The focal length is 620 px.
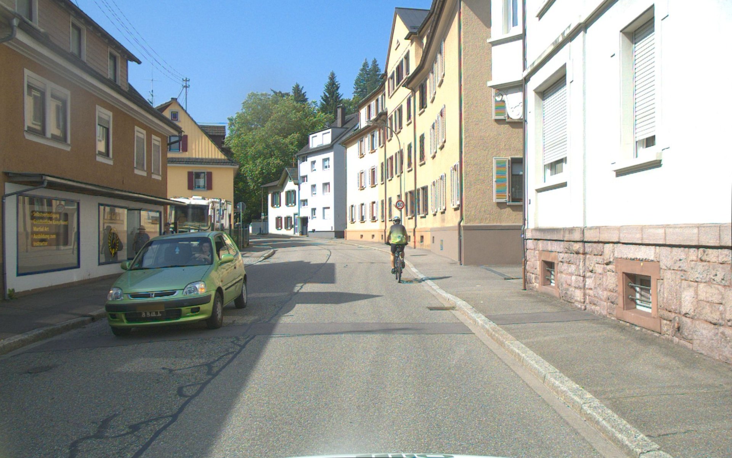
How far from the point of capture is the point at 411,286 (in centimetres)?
1598

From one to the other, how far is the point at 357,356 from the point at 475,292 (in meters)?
6.50

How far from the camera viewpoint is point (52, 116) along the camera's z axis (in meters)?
15.2

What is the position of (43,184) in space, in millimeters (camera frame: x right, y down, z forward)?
(-7377, -884, 13832)

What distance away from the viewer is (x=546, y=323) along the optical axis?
344 inches

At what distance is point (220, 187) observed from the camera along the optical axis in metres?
46.9

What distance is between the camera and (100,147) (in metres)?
18.2

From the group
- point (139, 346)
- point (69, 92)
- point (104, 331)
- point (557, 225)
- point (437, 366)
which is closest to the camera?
point (437, 366)

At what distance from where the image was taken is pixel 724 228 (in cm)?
602

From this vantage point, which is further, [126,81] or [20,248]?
[126,81]

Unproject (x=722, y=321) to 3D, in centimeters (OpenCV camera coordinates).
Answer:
(347, 91, 610)

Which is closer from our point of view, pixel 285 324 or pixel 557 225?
pixel 285 324

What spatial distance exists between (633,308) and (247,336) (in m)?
5.27

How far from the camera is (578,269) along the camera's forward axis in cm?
1008

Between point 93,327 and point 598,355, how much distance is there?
833 centimetres

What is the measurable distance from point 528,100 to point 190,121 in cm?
3760

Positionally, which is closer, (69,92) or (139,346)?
(139,346)

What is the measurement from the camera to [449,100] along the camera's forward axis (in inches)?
1026

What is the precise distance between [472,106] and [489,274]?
21.8 feet

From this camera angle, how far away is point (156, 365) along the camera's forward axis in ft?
23.4

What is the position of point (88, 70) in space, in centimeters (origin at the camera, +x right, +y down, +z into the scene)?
(-723, -375, 1568)

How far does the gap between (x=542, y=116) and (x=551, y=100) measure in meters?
0.54

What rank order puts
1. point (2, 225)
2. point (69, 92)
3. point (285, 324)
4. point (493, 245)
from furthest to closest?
1. point (493, 245)
2. point (69, 92)
3. point (2, 225)
4. point (285, 324)
